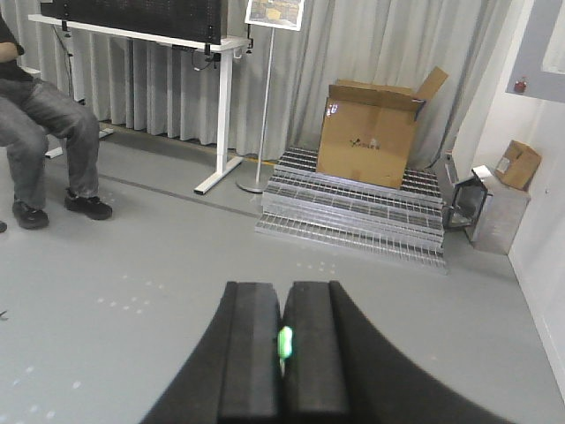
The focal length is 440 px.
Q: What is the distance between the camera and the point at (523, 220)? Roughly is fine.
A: 228 centimetres
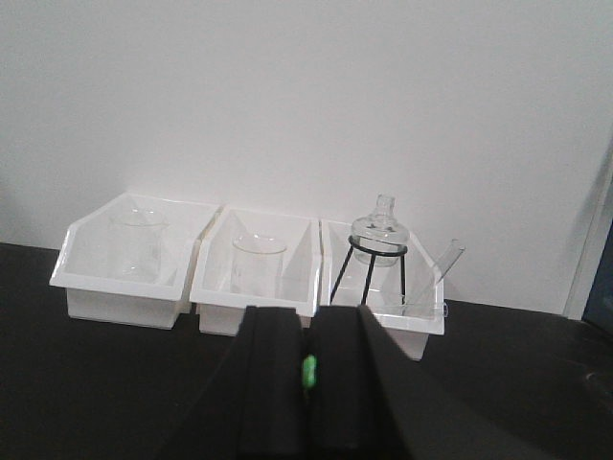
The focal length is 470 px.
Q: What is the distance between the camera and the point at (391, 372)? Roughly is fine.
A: 9 centimetres
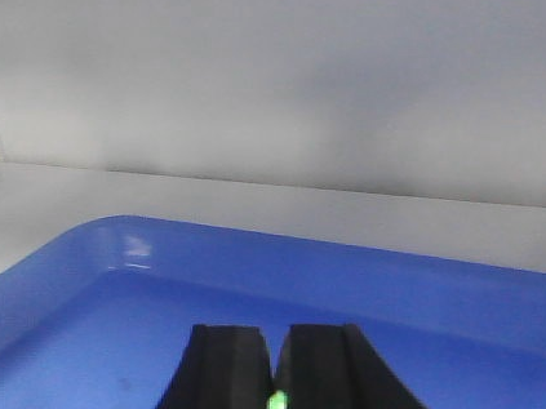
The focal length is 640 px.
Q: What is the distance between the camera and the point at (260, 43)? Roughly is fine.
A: 49 centimetres
